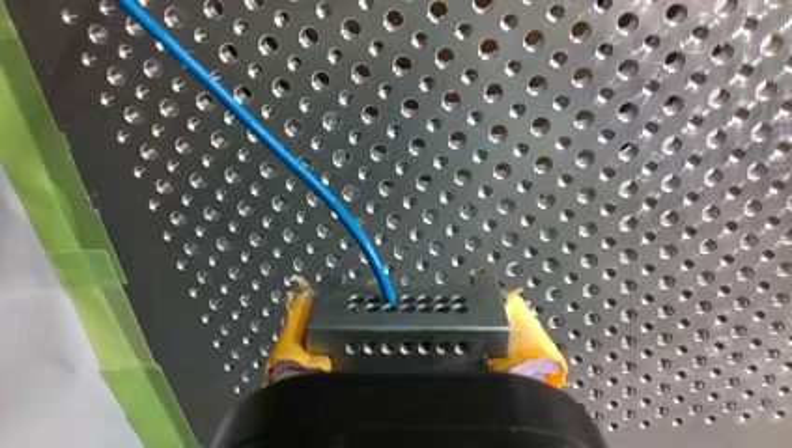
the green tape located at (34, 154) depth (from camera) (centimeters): 30.4
